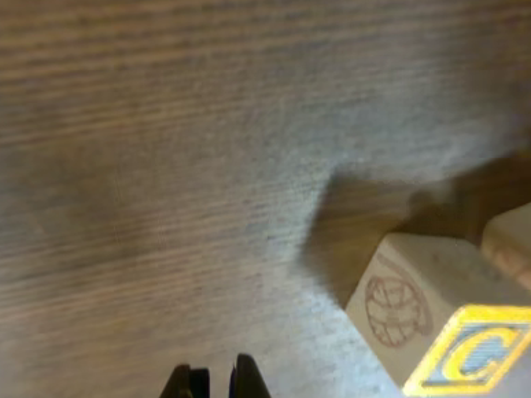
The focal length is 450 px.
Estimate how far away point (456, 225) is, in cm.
12.5
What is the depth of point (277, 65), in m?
0.09
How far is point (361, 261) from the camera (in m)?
0.12
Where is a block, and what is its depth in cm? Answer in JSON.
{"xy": [446, 319], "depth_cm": 10.0}
